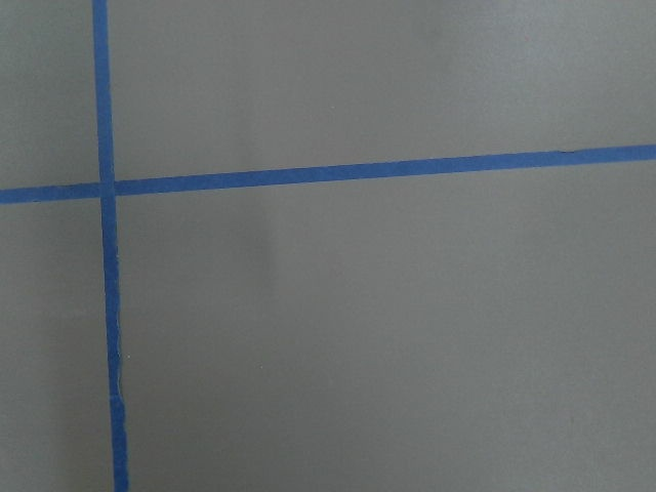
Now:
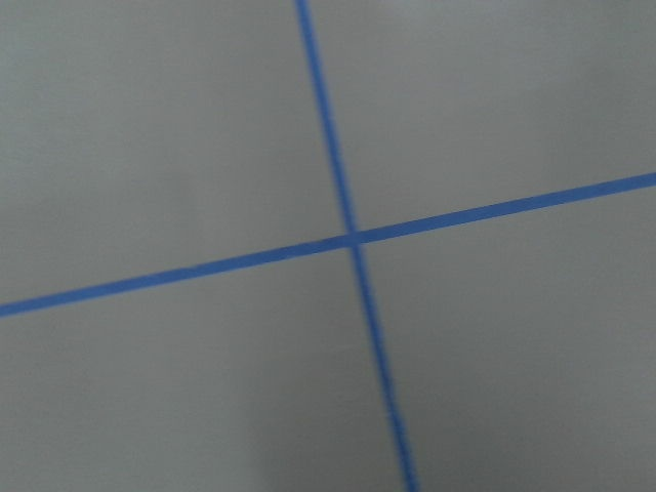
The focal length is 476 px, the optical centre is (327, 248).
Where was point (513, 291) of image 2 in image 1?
[280, 274]
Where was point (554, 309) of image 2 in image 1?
[323, 300]
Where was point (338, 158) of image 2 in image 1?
[102, 90]
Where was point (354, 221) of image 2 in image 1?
[109, 168]
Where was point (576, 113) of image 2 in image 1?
[385, 77]
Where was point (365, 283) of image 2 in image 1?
[111, 242]
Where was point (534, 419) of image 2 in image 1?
[281, 424]
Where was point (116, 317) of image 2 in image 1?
out of view
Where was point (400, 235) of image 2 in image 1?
[160, 191]
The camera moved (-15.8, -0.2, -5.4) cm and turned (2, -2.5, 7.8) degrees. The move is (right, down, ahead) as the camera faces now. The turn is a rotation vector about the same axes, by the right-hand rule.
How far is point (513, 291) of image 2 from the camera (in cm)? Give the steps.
In image 1: (280, 274)
Lens distortion: small
With the camera's turn undone = (280, 274) rotated by (-2, 2.5, -7.8) degrees = (306, 295)
Shift in x = 306 - 513 = -207 px
Pixels from centre = 306 - 327 = -21 px
Depth = (focal length * move right - pixels from centre * move ahead) / shift = (476 * (-15.8) - (-21) * (-5.4)) / (-207) = (-7520.8 - 113.4) / (-207) = -7634.2 / (-207) = 36.9 cm
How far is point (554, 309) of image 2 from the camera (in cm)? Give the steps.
In image 1: (323, 300)
Lens distortion: small
With the camera's turn undone = (323, 300) rotated by (-2, 2.5, -7.8) degrees = (352, 316)
Shift in x = 352 - 554 = -202 px
Pixels from centre = 352 - 327 = 25 px
Depth = (focal length * move right - pixels from centre * move ahead) / shift = (476 * (-15.8) - 25 * (-5.4)) / (-202) = (-7520.8 - (-135)) / (-202) = -7385.8 / (-202) = 36.6 cm
